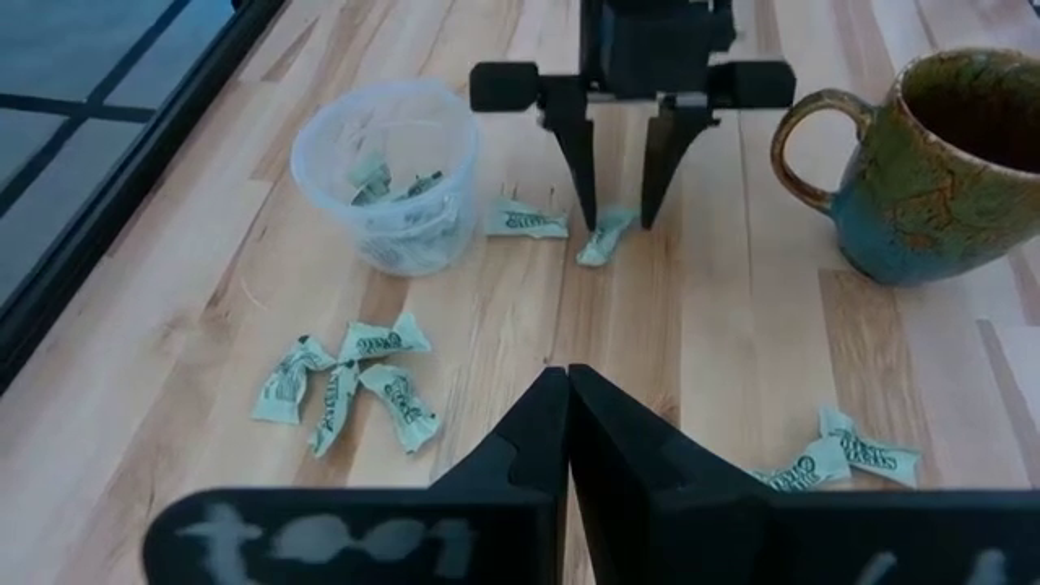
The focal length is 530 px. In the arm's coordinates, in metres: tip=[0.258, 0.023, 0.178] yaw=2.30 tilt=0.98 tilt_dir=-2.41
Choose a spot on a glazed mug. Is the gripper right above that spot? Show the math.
Glazed mug: at (933, 205)
Where the gripper would land: (552, 556)
Offset right in the image ≈ 0.194 m
Offset up in the image ≈ 0.142 m
Image right, in the arm's axes = (cos(yaw), sin(yaw)) = (cos(2.30), sin(2.30)) = (-0.666, 0.746)
Image up, in the arm's axes = (-sin(yaw), cos(yaw)) = (-0.746, -0.666)
Move = offset right × image right + offset up × image up = 0.194 × (-0.666, 0.746) + 0.142 × (-0.746, -0.666) = (-0.235, 0.050) m
New position = tip + move = (0.258, 0.023) + (-0.235, 0.050) = (0.023, 0.073) m
Distance to move = √((-0.235)² + 0.050²) = 0.240 m
Lined up (within 0.02 m)? 0.240 ≥ 0.02, so no
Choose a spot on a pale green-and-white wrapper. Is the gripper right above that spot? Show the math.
Pale green-and-white wrapper: at (886, 460)
Where the gripper would land: (552, 556)
Offset right in the image ≈ 0.173 m
Offset up in the image ≈ 0.041 m
Image right, in the arm's axes = (cos(yaw), sin(yaw)) = (cos(2.30), sin(2.30)) = (-0.666, 0.746)
Image up, in the arm's axes = (-sin(yaw), cos(yaw)) = (-0.746, -0.666)
Move = offset right × image right + offset up × image up = 0.173 × (-0.666, 0.746) + 0.041 × (-0.746, -0.666) = (-0.146, 0.102) m
New position = tip + move = (0.258, 0.023) + (-0.146, 0.102) = (0.112, 0.125) m
Distance to move = √((-0.146)² + 0.102²) = 0.178 m
Lined up (within 0.02 m)? 0.178 ≥ 0.02, so no
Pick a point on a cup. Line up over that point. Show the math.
Cup: at (402, 122)
Where the gripper would land: (552, 556)
Offset right in the image ≈ -0.090 m
Offset up in the image ≈ 0.243 m
Image right, in the arm's axes = (cos(yaw), sin(yaw)) = (cos(2.30), sin(2.30)) = (-0.666, 0.746)
Image up, in the arm's axes = (-sin(yaw), cos(yaw)) = (-0.746, -0.666)
Move = offset right × image right + offset up × image up = -0.090 × (-0.666, 0.746) + 0.243 × (-0.746, -0.666) = (-0.121, -0.229) m
New position = tip + move = (0.258, 0.023) + (-0.121, -0.229) = (0.137, -0.206) m
Distance to move = √((-0.121)² + (-0.229)²) = 0.259 m
Lined up before moving (within 0.02 m)? 0.259 ≥ 0.02, so no
